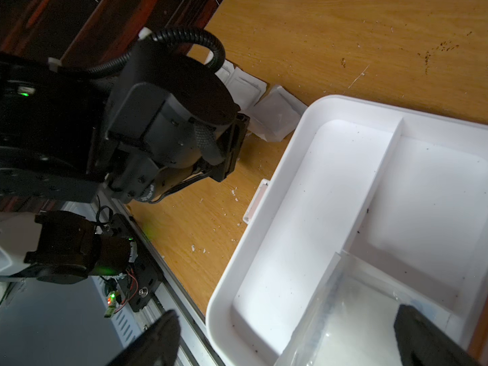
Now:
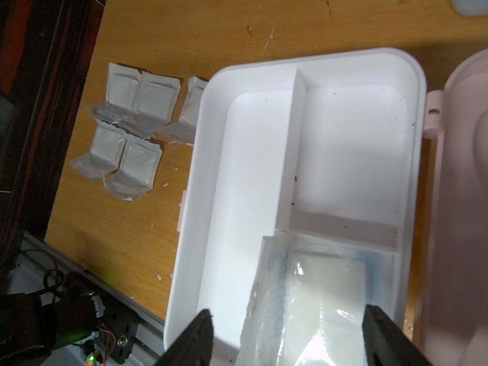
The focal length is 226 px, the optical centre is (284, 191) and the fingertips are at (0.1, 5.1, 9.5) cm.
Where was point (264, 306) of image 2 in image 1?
[314, 314]
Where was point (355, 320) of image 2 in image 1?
[395, 364]
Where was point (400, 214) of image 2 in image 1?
[469, 281]
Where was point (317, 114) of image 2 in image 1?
[404, 161]
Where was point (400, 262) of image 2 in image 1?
[461, 326]
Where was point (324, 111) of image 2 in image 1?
[412, 161]
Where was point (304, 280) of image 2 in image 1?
[351, 305]
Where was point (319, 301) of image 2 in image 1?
[362, 332]
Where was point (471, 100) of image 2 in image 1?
out of view
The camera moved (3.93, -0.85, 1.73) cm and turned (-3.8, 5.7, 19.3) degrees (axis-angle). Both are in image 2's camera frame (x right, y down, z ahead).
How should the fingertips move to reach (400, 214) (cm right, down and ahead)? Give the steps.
Same point in image 1: (469, 281)
Lens distortion: small
With the camera's turn undone = (469, 281) rotated by (3.8, -5.7, -19.3) degrees = (447, 202)
Shift in x = 447 - 400 = 47 px
Pixels from centre = 447 - 284 = 163 px
Depth = (focal length * move right - pixels from centre * move ahead) / shift = (226 * 3.93 - 163 * 1.73) / 47 = (888.18 - 281.99) / 47 = 606.19 / 47 = 12.9 cm
Right of the camera = (x - centre x) * depth / focal length = (400 - 284) * 12.9 / 226 = 6.6 cm
Down from the camera = (y - centre y) * depth / focal length = (214 - 191) * 12.9 / 226 = 1.3 cm
From the fingertips = (right, down, depth) - fingertips = (6.6, 1.3, 12.9) - (0.1, 5.1, 9.5) = (6.5, -3.8, 3.4) cm
Would the fingertips close on that exact spot? no
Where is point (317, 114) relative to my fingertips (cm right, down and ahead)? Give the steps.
Same point in image 1: (404, 161)
Lens distortion: small
With the camera's turn undone = (404, 161) rotated by (3.8, -5.7, -19.3) degrees = (360, 114)
Shift in x = 360 - 317 = 43 px
Pixels from centre = 360 - 284 = 76 px
Depth = (focal length * move right - pixels from centre * move ahead) / shift = (226 * 3.93 - 76 * 1.73) / 43 = (888.18 - 131.48) / 43 = 756.7 / 43 = 17.6 cm
Right of the camera: about 2.6 cm
Down from the camera: about -5.6 cm
From the fingertips = (right, down, depth) - fingertips = (2.6, -5.6, 17.6) - (0.1, 5.1, 9.5) = (2.5, -10.7, 8.1) cm
Would the fingertips close on that exact spot? no
